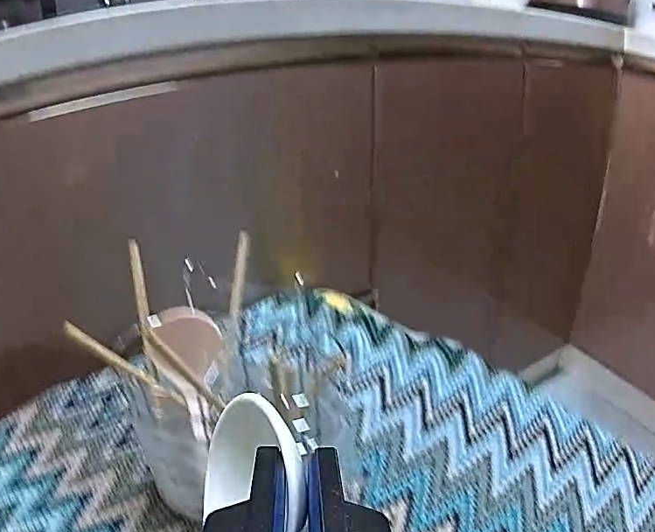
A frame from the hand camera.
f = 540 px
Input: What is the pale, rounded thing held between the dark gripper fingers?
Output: A white cup or bowl
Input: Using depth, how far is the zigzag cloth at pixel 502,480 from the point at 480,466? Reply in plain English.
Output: approx 0.023m
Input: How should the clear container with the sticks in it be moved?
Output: Grip it gently around its sides and keep it upright so nothing falls out.
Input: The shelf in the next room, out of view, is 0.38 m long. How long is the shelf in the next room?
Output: 0.38 m
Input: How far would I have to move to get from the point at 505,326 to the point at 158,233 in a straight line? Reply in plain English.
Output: It comes to 0.696m.
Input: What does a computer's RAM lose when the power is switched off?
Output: The data stored in it
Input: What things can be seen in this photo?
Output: Patterned cloth, clear containers, thin sticks, utensils, a white rounded item, gripper fingers, brown cabinets, a countertop
